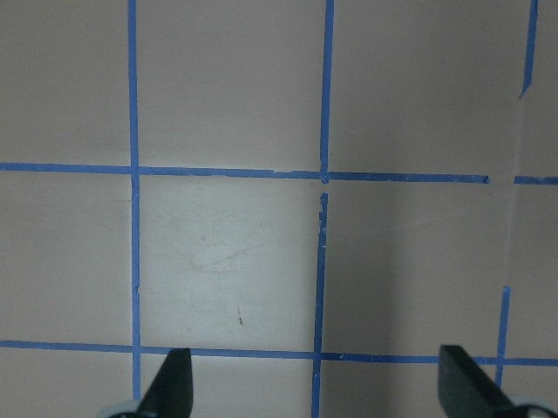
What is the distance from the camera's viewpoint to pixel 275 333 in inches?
20.98

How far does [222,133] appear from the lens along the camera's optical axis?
0.503m

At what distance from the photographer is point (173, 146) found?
1.663 ft

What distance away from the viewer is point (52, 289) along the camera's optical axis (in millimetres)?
533

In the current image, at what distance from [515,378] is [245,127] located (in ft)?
1.581

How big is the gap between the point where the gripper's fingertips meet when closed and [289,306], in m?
0.374

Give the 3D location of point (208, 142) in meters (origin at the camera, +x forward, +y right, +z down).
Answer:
(0.505, -0.091, -0.085)

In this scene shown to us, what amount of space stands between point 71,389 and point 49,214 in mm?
242

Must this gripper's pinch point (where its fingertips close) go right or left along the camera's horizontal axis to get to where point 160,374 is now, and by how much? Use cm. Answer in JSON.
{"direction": "left", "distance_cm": 5.0}

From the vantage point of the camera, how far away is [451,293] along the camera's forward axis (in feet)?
1.707

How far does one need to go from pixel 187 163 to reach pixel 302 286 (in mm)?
215

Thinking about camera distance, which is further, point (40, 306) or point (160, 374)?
point (40, 306)

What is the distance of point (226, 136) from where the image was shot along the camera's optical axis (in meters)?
0.504

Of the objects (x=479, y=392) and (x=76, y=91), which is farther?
(x=76, y=91)

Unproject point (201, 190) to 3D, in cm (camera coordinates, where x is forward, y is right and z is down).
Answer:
(51.2, -10.1, -2.6)

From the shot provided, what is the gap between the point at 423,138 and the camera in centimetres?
49.7

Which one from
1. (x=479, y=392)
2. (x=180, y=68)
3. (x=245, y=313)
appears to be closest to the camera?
(x=479, y=392)

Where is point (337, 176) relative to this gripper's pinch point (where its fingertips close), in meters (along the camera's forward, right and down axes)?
(0.346, 0.058, -0.100)

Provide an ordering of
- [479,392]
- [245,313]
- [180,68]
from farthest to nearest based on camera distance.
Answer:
1. [245,313]
2. [180,68]
3. [479,392]

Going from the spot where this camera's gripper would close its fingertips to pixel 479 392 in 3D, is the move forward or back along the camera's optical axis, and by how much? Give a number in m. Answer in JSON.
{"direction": "back", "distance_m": 0.046}

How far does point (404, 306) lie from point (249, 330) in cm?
20.5

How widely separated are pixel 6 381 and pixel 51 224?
0.234 m

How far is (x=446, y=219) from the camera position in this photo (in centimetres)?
50.9

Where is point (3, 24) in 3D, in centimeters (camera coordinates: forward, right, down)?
(49.4, -34.1, -22.9)

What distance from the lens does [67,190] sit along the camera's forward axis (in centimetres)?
51.7

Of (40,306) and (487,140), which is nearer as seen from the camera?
(487,140)

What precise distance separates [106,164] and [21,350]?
0.283 m
